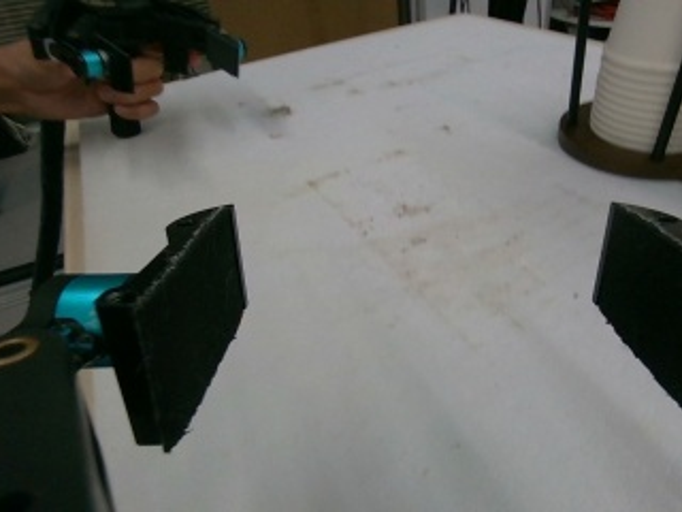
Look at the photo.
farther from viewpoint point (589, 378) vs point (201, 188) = point (201, 188)
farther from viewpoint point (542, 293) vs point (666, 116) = point (666, 116)
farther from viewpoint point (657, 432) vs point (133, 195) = point (133, 195)
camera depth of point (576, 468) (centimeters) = 14
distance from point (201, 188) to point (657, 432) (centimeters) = 29
